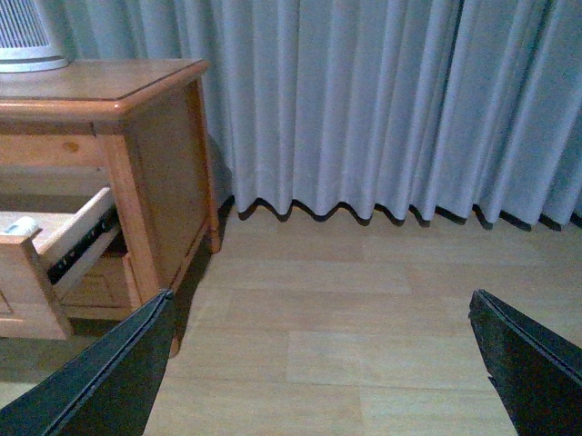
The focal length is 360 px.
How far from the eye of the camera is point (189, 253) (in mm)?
744

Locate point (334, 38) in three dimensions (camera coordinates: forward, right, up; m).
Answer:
(0.858, 0.102, 0.438)

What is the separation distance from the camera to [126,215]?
0.53 meters

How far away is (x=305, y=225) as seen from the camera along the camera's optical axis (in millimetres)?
1151

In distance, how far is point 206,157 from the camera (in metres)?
0.85

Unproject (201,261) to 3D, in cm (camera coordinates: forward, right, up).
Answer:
(99.1, -24.6, -10.6)

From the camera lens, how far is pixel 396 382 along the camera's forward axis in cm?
67.9

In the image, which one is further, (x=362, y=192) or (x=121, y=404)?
(x=362, y=192)

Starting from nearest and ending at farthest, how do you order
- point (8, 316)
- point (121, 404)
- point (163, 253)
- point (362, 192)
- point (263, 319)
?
point (121, 404), point (8, 316), point (163, 253), point (263, 319), point (362, 192)

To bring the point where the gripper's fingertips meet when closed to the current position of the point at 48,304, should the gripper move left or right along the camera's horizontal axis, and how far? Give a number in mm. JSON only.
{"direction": "left", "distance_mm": 276}

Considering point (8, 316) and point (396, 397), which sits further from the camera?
point (396, 397)

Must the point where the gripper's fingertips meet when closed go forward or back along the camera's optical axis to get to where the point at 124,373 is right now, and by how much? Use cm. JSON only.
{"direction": "back", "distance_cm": 2.5}

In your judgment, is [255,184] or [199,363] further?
[255,184]

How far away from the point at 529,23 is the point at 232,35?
70.2cm

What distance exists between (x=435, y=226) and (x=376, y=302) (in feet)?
1.43

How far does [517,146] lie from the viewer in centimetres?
99.9

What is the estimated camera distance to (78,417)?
0.203ft

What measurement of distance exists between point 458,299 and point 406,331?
188 millimetres

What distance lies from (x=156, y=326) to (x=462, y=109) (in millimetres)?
1072

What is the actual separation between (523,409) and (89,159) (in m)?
0.54

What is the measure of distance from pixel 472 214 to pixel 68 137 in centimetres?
120.0

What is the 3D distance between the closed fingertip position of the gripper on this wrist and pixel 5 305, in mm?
445

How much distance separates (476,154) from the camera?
39.98 inches

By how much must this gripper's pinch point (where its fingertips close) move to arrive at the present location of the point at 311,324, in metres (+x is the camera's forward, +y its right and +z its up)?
(0.709, 0.037, -0.207)

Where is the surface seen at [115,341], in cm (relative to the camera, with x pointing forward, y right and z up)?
(7.7, -3.8, -2.6)

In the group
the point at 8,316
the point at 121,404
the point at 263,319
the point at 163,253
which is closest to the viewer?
the point at 121,404

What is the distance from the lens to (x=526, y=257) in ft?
3.43
